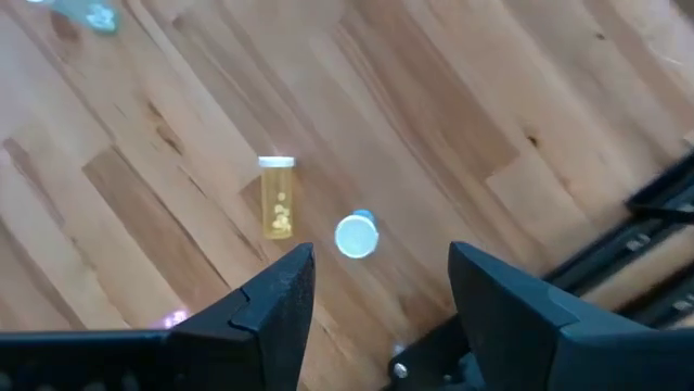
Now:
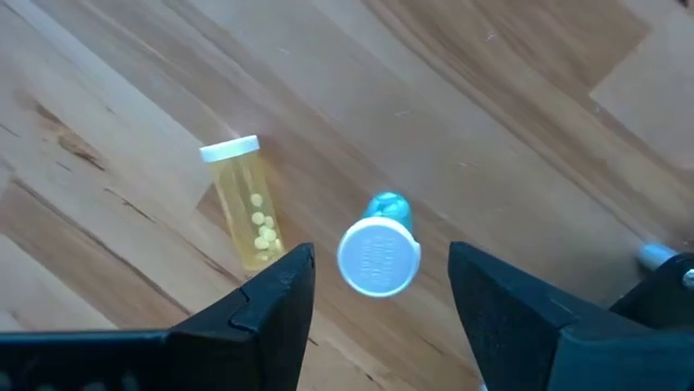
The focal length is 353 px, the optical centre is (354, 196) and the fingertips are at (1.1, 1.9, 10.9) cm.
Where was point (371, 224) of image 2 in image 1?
[355, 218]
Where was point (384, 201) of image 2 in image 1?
[362, 213]
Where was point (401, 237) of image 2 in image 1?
[370, 228]
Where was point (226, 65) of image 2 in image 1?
[284, 110]
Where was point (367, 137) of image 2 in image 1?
[358, 173]
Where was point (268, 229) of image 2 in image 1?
[284, 217]
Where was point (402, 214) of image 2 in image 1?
[371, 219]
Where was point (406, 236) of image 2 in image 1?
[372, 228]
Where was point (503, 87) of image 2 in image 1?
[441, 164]
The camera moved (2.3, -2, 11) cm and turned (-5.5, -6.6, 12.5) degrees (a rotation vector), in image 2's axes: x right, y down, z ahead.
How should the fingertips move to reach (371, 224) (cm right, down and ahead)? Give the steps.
Match in image 1: (355, 218)
Lens distortion: small
Corrected for the turn = (355, 218) rotated by (5.5, 6.6, -12.5) degrees = (397, 179)
Shift in y = 179 − 224 = -45 px
Pixels from centre = 179 − 196 = -17 px
Depth = (focal length × move down − pixels from centre × move ahead) / shift = (353 × (-2) − (-17) × 11) / (-45) = (-706 − (-187)) / (-45) = -519 / (-45) = 11.5 cm
Right of the camera = (x − centre x) × depth / focal length = (371 − 354) × 11.5 / 353 = 0.6 cm
Down from the camera = (y − centre y) × depth / focal length = (224 − 196) × 11.5 / 353 = 0.9 cm
Offset = (right, down, depth) − fingertips = (0.6, 0.9, 11.5) − (1.1, 1.9, 10.9) = (-0.5, -1.0, 0.6) cm
Between the fingers? maybe
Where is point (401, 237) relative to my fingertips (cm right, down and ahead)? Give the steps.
Match in image 1: (370, 228)
Lens distortion: small
Corrected for the turn = (370, 228) rotated by (5.5, 6.6, -12.5) degrees = (414, 186)
Shift in y = 186 − 237 = -51 px
Pixels from centre = 186 − 196 = -10 px
Depth = (focal length × move down − pixels from centre × move ahead) / shift = (353 × (-2) − (-10) × 11) / (-51) = (-706 − (-110)) / (-51) = -596 / (-51) = 11.7 cm
Right of the camera = (x − centre x) × depth / focal length = (401 − 354) × 11.7 / 353 = 1.6 cm
Down from the camera = (y − centre y) × depth / focal length = (237 − 196) × 11.7 / 353 = 1.4 cm
Offset = (right, down, depth) − fingertips = (1.6, 1.4, 11.7) − (1.1, 1.9, 10.9) = (0.5, -0.5, 0.8) cm
Between the fingers? maybe
